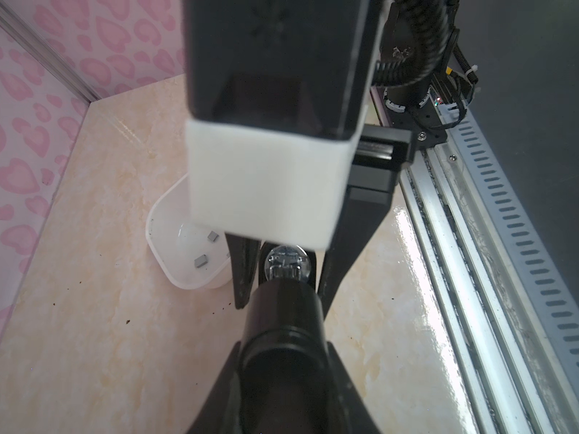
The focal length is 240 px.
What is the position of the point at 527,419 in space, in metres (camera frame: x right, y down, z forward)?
(0.234, 0.186, 0.247)

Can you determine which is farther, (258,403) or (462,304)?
(462,304)

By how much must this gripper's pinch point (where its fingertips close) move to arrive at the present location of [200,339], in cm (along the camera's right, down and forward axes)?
(-12.4, 11.2, 24.7)

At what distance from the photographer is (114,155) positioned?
54.6 centimetres

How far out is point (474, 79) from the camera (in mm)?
402

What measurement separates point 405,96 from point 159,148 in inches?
19.18

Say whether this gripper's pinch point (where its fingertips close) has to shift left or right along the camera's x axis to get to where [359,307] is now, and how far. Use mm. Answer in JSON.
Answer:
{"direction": "right", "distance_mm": 94}

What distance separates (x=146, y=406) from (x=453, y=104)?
0.623 metres

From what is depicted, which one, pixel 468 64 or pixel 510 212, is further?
pixel 468 64

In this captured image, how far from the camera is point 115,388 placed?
338 mm

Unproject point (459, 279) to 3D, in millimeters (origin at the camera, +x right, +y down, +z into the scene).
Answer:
(210, 73, 308)

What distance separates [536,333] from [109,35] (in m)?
0.934

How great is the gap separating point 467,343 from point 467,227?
134 mm

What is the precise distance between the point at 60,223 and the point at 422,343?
682mm

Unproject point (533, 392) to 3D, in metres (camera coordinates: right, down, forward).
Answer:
(0.245, 0.165, 0.253)

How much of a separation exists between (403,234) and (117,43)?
2.531 ft

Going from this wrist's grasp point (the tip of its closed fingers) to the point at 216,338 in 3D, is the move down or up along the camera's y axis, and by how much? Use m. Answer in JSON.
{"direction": "down", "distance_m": 0.108}

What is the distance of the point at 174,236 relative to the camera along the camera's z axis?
397 millimetres

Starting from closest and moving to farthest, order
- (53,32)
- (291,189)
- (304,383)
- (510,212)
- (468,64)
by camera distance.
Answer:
(291,189) < (304,383) < (510,212) < (468,64) < (53,32)

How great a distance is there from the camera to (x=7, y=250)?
0.465 metres

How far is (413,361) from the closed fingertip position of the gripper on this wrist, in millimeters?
261

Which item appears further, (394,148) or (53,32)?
(53,32)

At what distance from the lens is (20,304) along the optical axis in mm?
433

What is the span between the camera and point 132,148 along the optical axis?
54.1 cm

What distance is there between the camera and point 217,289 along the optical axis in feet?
1.199

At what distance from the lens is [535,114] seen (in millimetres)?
367

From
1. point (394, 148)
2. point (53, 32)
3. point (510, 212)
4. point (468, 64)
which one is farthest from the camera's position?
point (53, 32)
